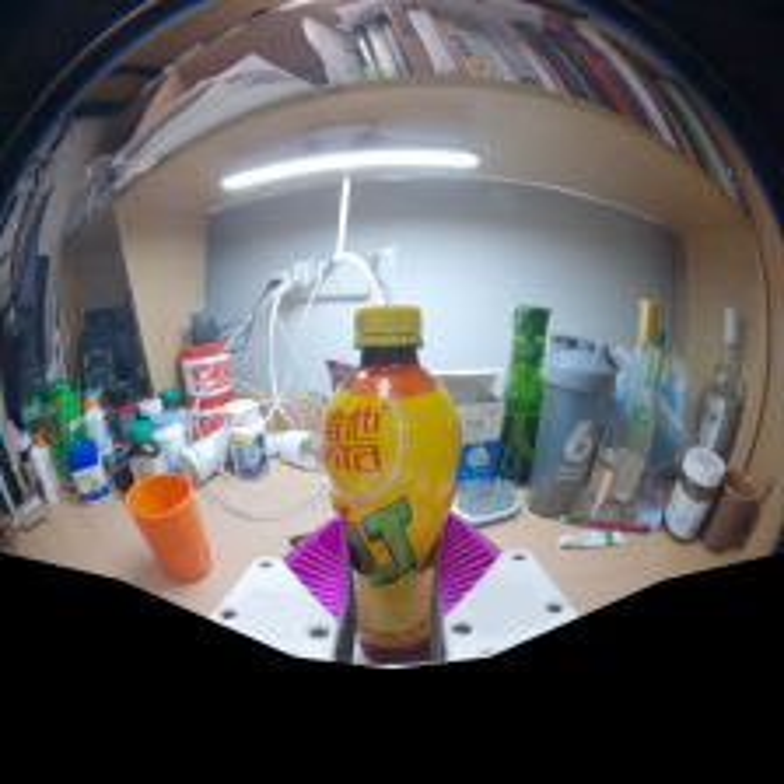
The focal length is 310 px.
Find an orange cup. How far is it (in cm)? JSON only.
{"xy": [176, 544], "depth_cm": 18.7}
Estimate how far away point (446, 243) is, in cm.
53.8
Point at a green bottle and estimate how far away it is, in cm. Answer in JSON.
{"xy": [523, 379], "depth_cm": 37.8}
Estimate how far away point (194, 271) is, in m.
0.481
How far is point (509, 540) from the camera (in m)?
0.296
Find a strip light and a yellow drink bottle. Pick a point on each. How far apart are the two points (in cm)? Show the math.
Strip light: pixel (362, 159), depth ≈ 26.3 cm
Yellow drink bottle: pixel (390, 428), depth ≈ 9.1 cm
Offset across the image ≈ 26.8 cm
Depth offset = 26.3 − 9.1 = 17.2 cm
Total distance = √(offset across the image² + depth offset²) = √(26.8² + 17.2²) = 31.8 cm
